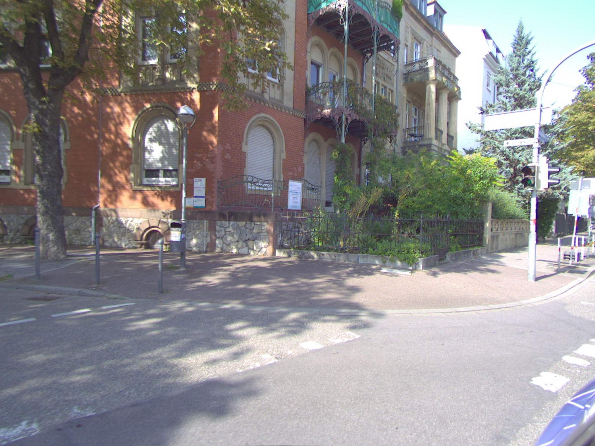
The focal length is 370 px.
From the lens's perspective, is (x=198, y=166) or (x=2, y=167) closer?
(x=198, y=166)

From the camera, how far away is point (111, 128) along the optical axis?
12396mm

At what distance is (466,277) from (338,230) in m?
4.59

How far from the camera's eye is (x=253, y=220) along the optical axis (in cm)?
1136

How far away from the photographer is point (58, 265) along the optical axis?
8551 millimetres

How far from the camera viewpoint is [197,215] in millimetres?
11850

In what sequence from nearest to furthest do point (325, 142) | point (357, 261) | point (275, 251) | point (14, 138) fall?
point (357, 261) < point (275, 251) < point (14, 138) < point (325, 142)

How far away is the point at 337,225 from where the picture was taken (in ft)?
38.8

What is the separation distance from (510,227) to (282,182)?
12293 mm

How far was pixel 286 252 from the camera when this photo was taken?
1119 centimetres

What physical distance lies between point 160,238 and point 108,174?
24.0 feet

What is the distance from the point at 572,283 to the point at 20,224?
17054 mm

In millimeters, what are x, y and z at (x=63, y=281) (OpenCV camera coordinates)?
(-4598, 1113, 7075)

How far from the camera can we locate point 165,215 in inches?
475

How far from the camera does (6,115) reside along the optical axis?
1283 cm

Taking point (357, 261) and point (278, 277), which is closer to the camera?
point (278, 277)

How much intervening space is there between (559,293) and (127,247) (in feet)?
39.5

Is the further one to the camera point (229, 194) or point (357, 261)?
point (229, 194)

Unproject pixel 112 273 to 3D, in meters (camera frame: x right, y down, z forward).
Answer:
(-4.01, 1.06, 7.86)

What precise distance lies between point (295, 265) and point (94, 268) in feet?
15.8

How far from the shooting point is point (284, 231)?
37.7ft

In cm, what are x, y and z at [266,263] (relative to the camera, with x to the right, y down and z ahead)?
(-82, 104, 975)

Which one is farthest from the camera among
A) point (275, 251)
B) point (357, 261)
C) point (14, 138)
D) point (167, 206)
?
point (14, 138)
